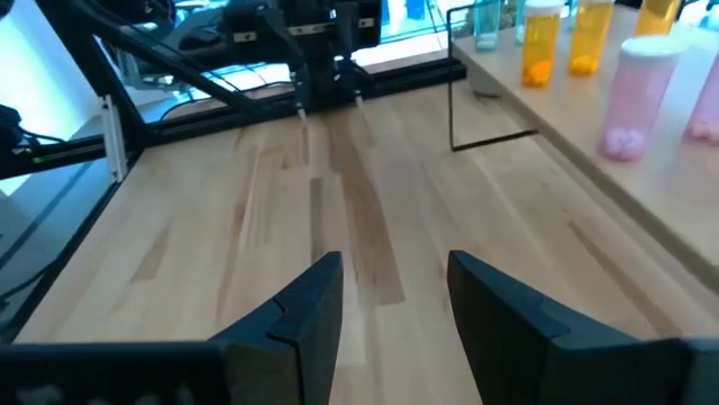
how far to strafe and how far to raise or lower to aim at the yellow pill bottle at (543,27)
In centimeters, please.

Right by 11.8 cm, then up by 8.3 cm.

State the lateral offset of the pink bottle at (649,52) with respect to the gripper tips. In centimeters, please.

Right by 12.5 cm.

To get the pink bottle at (649,52) straight ahead of the gripper, up or down in its camera view?

Up.

Tell me how far into the scene the yellow pill bottle at (543,27) sits, measured from the camera. In centimeters, please.

26.4 cm.

